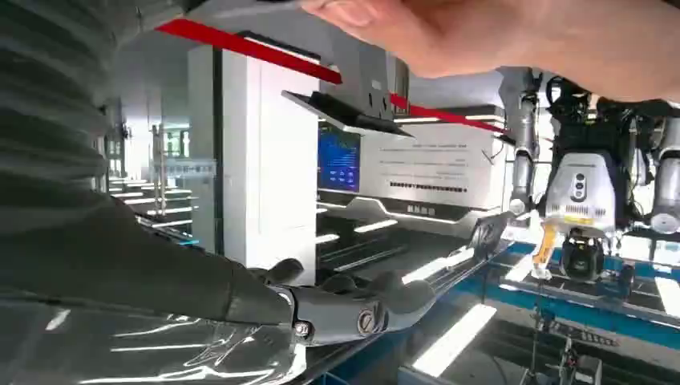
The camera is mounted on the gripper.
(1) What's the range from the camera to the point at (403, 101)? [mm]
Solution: 1716 mm.
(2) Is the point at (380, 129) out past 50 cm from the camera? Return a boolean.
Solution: True
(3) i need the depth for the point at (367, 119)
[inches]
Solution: 47.1 in.
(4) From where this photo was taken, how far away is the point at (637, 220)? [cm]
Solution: 153.7 cm.
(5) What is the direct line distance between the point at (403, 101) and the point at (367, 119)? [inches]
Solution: 23.6 in.
